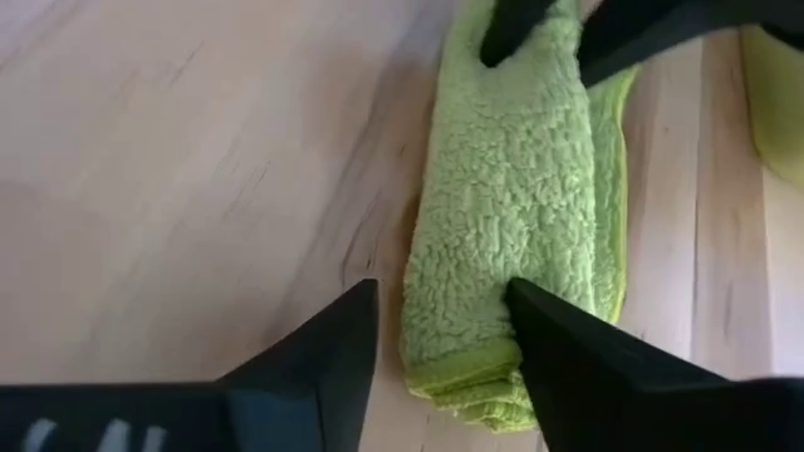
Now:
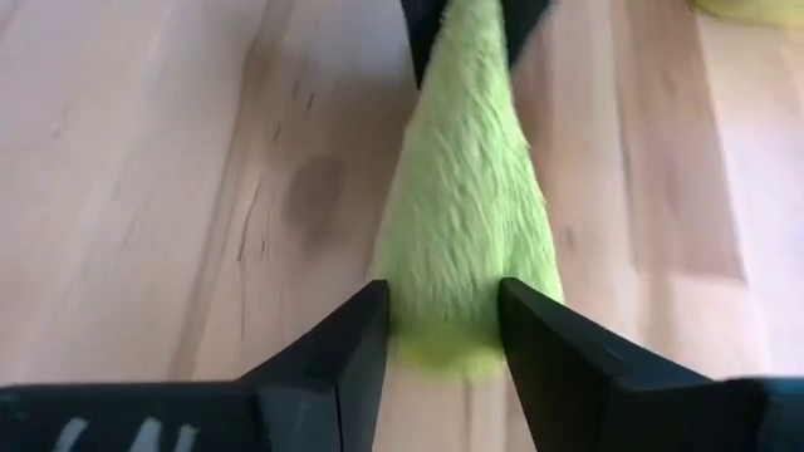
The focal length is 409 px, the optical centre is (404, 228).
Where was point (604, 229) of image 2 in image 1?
[671, 342]
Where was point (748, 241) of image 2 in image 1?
hidden
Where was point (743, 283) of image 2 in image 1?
hidden
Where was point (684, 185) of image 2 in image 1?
[737, 320]
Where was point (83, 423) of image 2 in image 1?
on the gripper
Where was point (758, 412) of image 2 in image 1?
on the gripper
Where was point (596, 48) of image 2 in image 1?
[686, 167]
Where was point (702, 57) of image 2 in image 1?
[763, 207]
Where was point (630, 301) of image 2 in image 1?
hidden
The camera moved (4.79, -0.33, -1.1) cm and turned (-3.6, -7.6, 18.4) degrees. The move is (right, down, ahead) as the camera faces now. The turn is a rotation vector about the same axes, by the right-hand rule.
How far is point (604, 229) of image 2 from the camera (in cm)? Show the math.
In image 1: (671, 342)
Lens distortion: small
Without the rotation = (671, 342) rotated by (3.6, 7.6, -18.4) degrees = (774, 218)
Shift in x = 774 - 604 = 170 px
Pixels from centre = 774 - 404 = 370 px
Depth = (focal length × move right - pixels from centre × move ahead) / shift = (409 × 4.79 - 370 × (-1.1)) / 170 = (1959.11 - (-407)) / 170 = 2366.11 / 170 = 13.9 cm
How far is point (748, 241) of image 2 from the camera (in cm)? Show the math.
In image 1: hidden, so can't triangulate
Depth by eye ≈ 14.3 cm
